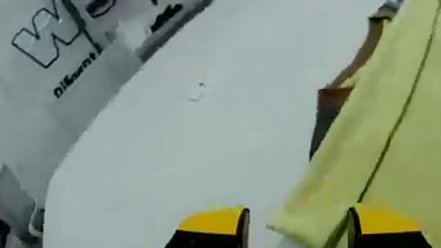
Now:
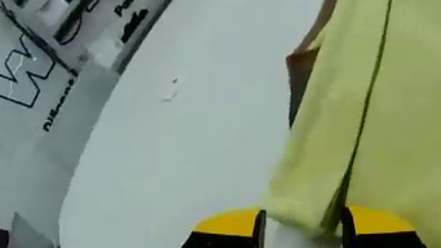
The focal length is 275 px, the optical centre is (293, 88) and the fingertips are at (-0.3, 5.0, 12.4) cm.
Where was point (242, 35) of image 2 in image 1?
[277, 58]
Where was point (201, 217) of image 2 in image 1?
[186, 215]
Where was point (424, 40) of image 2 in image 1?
out of view
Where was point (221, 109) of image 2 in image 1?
[245, 122]
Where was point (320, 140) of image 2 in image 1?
[336, 171]
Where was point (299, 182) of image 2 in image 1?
[311, 206]
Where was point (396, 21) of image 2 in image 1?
[426, 79]
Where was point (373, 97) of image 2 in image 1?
[390, 147]
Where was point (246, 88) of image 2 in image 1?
[273, 109]
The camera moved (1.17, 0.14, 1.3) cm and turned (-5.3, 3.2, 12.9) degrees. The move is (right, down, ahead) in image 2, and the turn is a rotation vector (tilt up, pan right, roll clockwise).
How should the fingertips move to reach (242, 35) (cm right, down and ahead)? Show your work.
Match in image 1: (277, 58)
Lens distortion: too large to triangulate
Depth by eye: about 32.6 cm
Right of the camera: about -6.2 cm
Down from the camera: about -6.5 cm
Offset = (right, down, depth) - fingertips = (-6.2, -6.5, 32.6) - (-0.3, 5.0, 12.4) = (-5.9, -11.5, 20.2) cm
Between the fingers? no
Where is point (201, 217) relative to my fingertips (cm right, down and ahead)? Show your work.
Match in image 1: (186, 215)
Lens distortion: too large to triangulate
Depth by eye: about 19.0 cm
Right of the camera: about -7.3 cm
Down from the camera: about 10.1 cm
Offset = (right, down, depth) - fingertips = (-7.3, 10.1, 19.0) - (-0.3, 5.0, 12.4) = (-7.0, 5.1, 6.6) cm
Between the fingers? no
